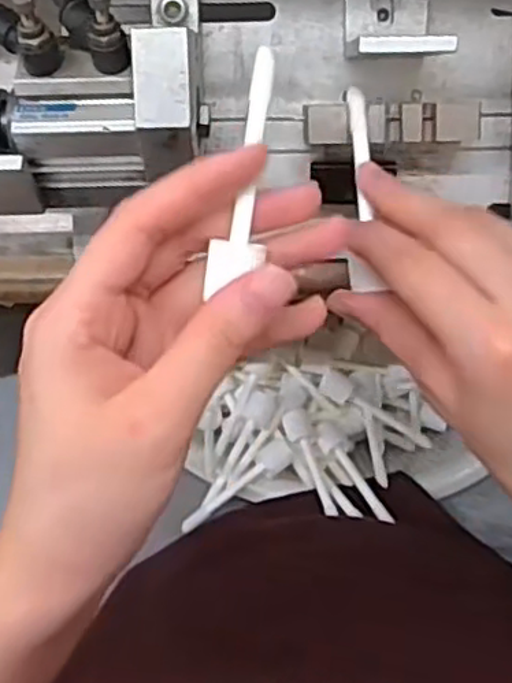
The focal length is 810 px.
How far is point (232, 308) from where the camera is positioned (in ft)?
0.79

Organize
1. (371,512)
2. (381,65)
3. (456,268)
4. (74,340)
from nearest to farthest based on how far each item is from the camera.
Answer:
(74,340) < (456,268) < (381,65) < (371,512)

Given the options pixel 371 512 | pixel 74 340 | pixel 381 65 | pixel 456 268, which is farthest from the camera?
pixel 371 512

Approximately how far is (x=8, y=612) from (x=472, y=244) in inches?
7.20

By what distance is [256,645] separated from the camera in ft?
1.49

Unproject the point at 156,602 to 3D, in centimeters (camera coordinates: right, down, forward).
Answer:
(-5.3, 13.6, 46.5)

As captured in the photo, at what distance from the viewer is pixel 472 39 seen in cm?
33.7

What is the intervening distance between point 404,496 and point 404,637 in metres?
0.12

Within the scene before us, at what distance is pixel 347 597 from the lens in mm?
456

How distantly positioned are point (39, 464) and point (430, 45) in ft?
0.64

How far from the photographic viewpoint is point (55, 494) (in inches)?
9.52

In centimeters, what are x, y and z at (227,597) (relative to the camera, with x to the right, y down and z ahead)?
(-1.5, 13.3, 46.5)

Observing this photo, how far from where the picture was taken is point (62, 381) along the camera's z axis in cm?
23.8

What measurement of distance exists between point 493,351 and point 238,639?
264 millimetres

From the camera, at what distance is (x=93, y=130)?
0.29 metres

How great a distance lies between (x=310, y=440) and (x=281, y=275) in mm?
331

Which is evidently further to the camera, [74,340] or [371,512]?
[371,512]

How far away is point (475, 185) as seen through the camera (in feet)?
1.18

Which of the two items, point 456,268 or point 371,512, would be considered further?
point 371,512

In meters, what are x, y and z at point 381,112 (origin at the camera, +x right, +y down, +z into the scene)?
(0.050, -0.092, 0.317)

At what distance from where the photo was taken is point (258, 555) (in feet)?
1.56
